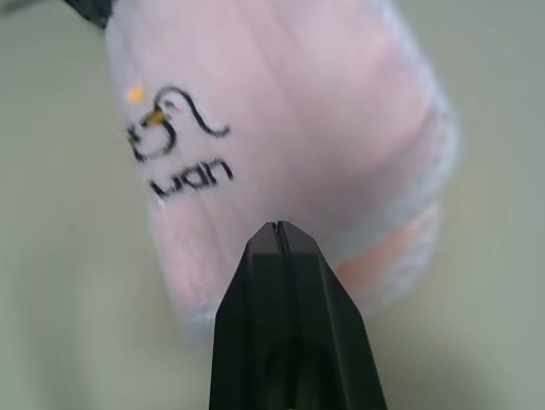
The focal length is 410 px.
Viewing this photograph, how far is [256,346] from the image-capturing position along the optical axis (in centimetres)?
7.8

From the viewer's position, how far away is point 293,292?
0.090m

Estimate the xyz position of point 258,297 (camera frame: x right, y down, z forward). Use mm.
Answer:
(-3, 20, 88)

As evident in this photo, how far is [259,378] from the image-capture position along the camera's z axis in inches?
2.88

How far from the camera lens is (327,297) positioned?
0.089m

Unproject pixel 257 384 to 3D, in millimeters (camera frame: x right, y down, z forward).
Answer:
(-3, 32, 72)

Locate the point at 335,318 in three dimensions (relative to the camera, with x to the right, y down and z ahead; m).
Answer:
(0.013, 0.023, 0.085)

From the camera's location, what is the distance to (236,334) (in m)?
0.085

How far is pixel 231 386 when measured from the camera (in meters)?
0.075

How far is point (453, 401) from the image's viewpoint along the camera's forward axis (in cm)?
16.5

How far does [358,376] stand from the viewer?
0.074 metres

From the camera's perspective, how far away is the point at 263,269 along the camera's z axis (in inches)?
3.77
